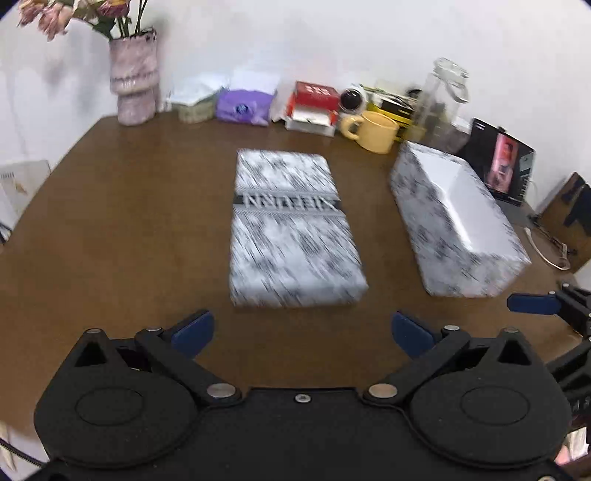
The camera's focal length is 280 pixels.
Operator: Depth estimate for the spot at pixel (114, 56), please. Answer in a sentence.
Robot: The spot at pixel (114, 56) lies at roughly 39 centimeters from the camera.
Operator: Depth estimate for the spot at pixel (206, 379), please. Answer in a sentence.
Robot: The spot at pixel (206, 379) lies at roughly 6 centimeters from the camera.
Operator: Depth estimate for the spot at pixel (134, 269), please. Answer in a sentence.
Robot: The spot at pixel (134, 269) lies at roughly 32 centimeters from the camera.
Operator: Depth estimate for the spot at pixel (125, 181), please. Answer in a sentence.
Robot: The spot at pixel (125, 181) lies at roughly 43 centimeters from the camera.
